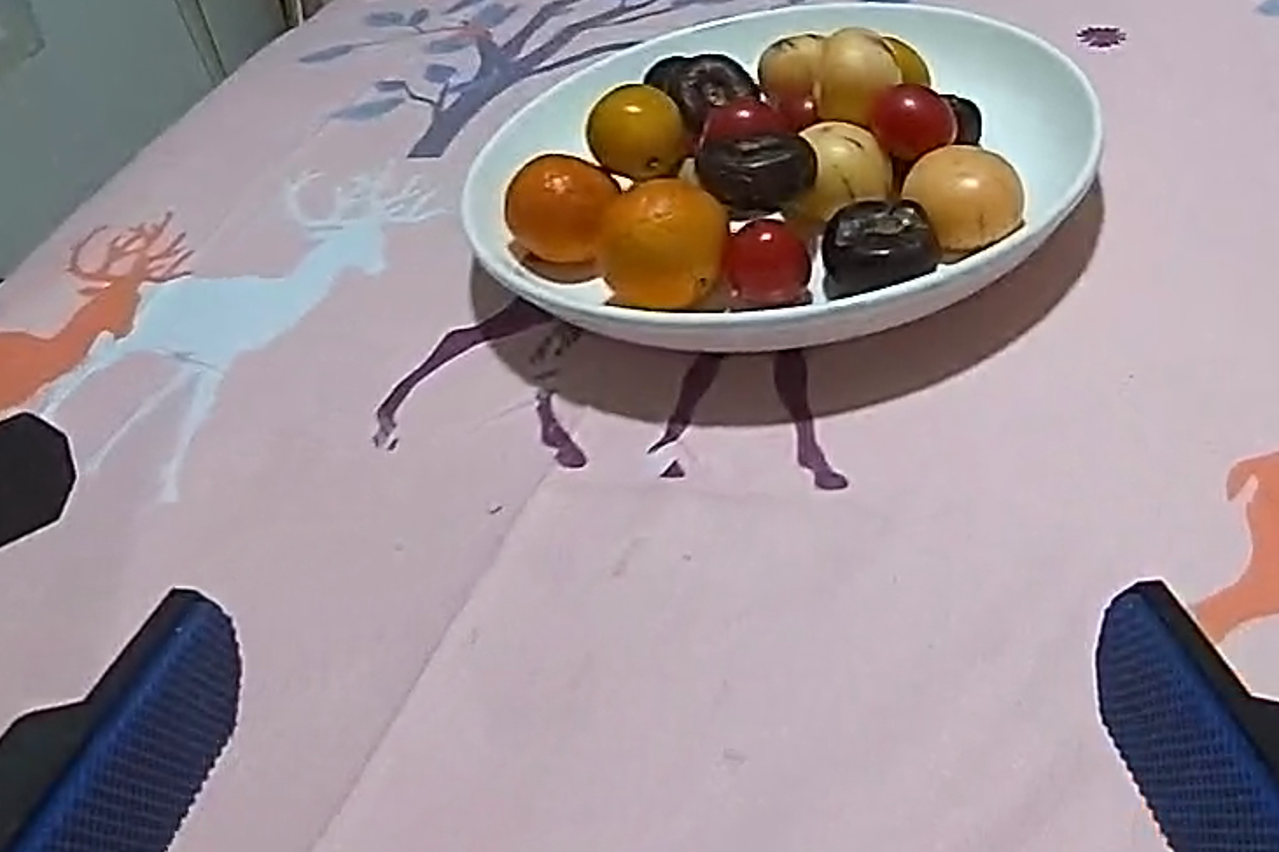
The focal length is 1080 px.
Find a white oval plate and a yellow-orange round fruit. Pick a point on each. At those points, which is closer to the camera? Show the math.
White oval plate: pixel (1038, 102), depth ≈ 42.8 cm
Yellow-orange round fruit: pixel (660, 244), depth ≈ 36.0 cm
Compare the depths: 36.0 < 42.8
Closer to the camera: yellow-orange round fruit
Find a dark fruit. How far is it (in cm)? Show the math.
Pixel: (884, 244)
Opposite edges: (821, 255), (934, 232)
Apparent size = √((934 − 821)² + (255 − 232)²) = 115 px
Actual size ≈ 3.9 cm
Distance = focal length × actual size ÷ apparent size = 1080 × 3.9 ÷ 115 = 36.6 cm
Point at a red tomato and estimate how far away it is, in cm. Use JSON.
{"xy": [767, 259], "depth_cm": 35.8}
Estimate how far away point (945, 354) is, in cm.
34.8
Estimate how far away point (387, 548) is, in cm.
32.7
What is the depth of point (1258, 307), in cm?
32.7
